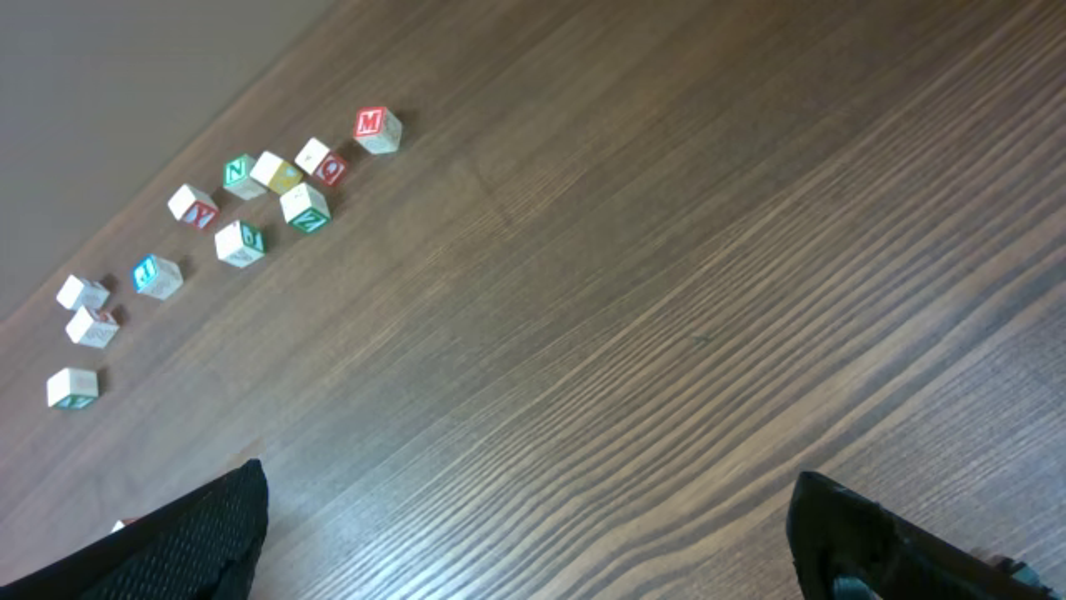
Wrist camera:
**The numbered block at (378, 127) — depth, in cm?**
49.5 cm

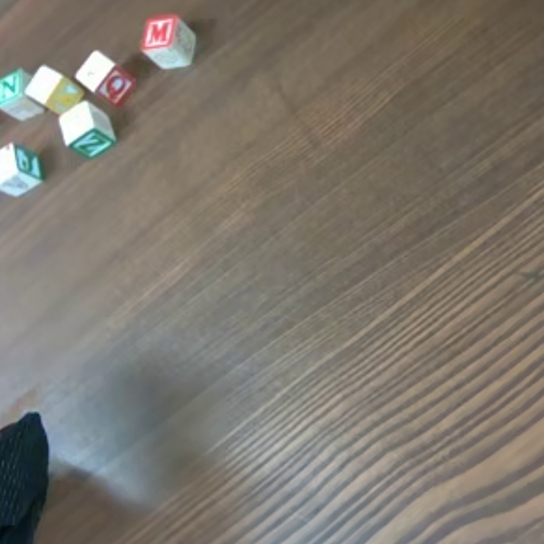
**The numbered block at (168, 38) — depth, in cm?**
48.4 cm

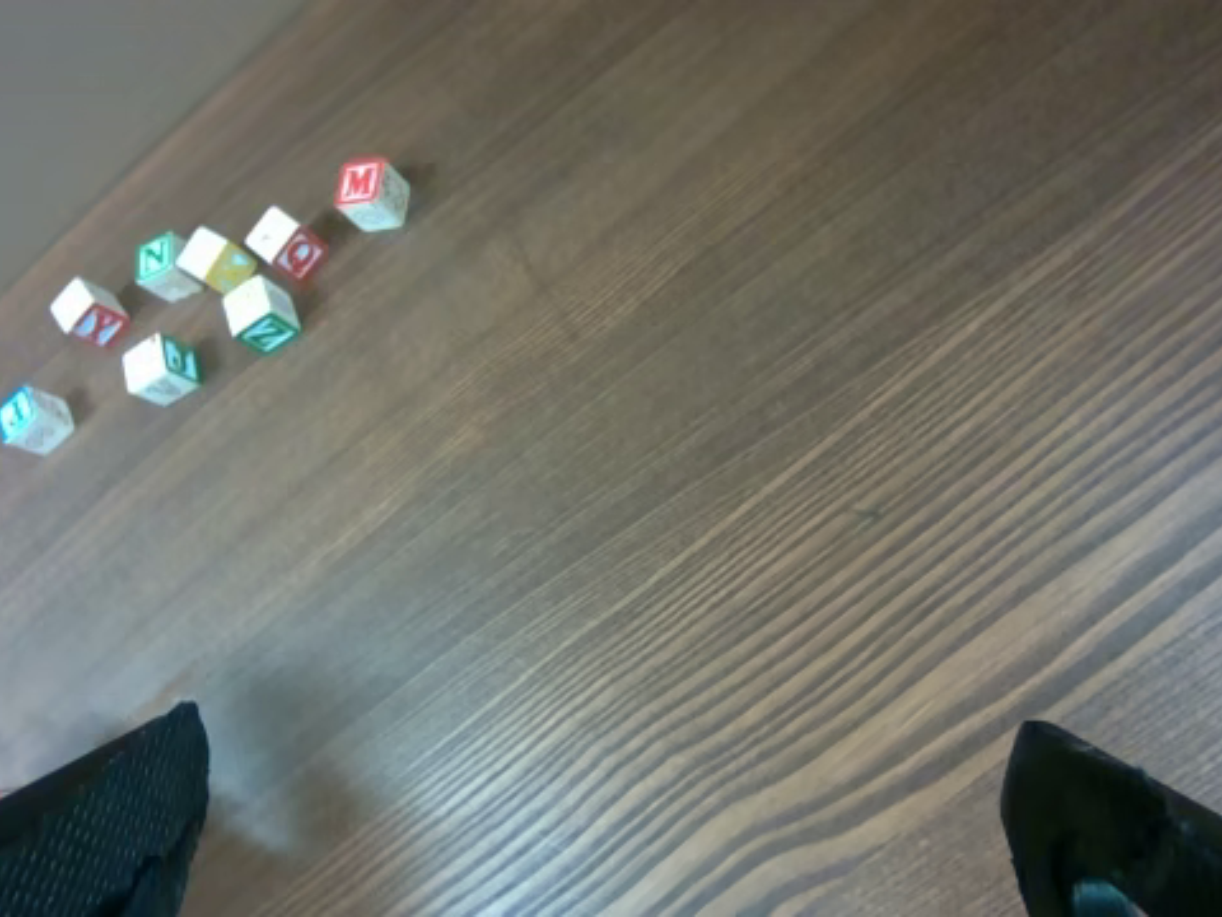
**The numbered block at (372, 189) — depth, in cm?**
48.4 cm

